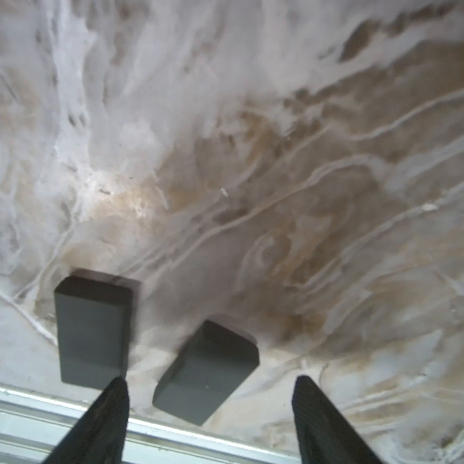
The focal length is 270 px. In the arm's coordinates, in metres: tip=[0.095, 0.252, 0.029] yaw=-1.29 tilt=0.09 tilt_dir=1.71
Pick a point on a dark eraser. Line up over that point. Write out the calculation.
Dark eraser: pixel (203, 373)
Where the gripper would land: (215, 371)
Error right in the picture ≈ -0.005 m
Error up in the picture ≈ -0.002 m
Picture right, in the arm's axes = (cos(yaw), sin(yaw)) = (cos(-1.29), sin(-1.29)) = (0.277, -0.961)
Picture up, in the arm's axes = (-sin(yaw), cos(yaw)) = (0.961, 0.277)
Move = error right × picture right + error up × picture up = -0.005 × (0.277, -0.961) + (-0.002) × (0.961, 0.277) = (-0.003, 0.004) m
New position = tip + move = (0.095, 0.252) + (-0.003, 0.004) = (0.092, 0.256) m
Length of the move = √((-0.003)² + 0.004²) = 0.005 m
Lined up before moving (within 0.02 m)? 0.005 < 0.02, so yes
